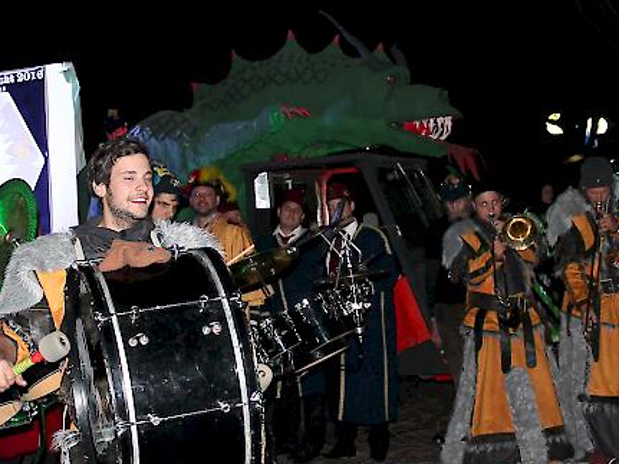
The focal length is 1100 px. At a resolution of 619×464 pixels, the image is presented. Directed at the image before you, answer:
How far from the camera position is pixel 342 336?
15.8 feet

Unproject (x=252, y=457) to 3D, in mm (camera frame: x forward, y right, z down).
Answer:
(3608, -187, 733)

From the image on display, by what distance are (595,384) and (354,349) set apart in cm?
193

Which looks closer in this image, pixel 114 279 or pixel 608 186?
pixel 114 279

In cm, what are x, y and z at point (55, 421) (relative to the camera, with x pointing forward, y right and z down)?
(711, -162, 121)

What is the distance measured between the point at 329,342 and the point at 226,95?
962 centimetres

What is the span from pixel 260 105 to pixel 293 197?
485 centimetres

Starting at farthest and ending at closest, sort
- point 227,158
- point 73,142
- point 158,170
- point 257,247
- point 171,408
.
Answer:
point 227,158 → point 257,247 → point 73,142 → point 158,170 → point 171,408

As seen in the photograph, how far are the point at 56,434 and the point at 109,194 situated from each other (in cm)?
87

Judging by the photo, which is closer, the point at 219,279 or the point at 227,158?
the point at 219,279

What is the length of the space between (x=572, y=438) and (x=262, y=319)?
10.9 ft

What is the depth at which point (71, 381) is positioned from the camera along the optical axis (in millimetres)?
3624

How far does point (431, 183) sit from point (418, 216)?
3.99 ft

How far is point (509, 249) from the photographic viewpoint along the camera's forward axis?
282 inches

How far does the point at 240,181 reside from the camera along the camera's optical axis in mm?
13173

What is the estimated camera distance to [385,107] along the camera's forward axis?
531 inches

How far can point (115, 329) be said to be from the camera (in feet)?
11.4

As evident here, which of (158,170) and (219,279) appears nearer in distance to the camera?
(219,279)

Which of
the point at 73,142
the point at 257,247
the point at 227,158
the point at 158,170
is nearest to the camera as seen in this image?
the point at 158,170

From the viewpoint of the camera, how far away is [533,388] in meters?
7.10

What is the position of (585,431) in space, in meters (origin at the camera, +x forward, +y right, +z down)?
(7.25, 1.82, 1.32)

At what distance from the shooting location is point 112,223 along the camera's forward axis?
13.3 feet

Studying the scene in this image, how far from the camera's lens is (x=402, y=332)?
9187 millimetres
